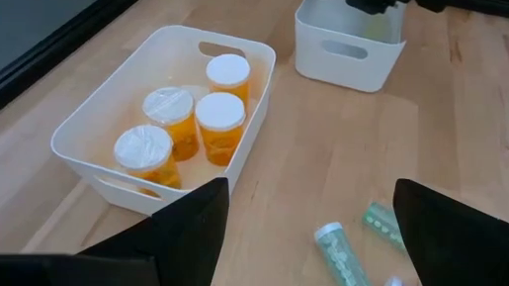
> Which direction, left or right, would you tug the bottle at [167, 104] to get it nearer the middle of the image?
right
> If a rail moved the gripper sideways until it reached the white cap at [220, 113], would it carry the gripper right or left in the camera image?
left
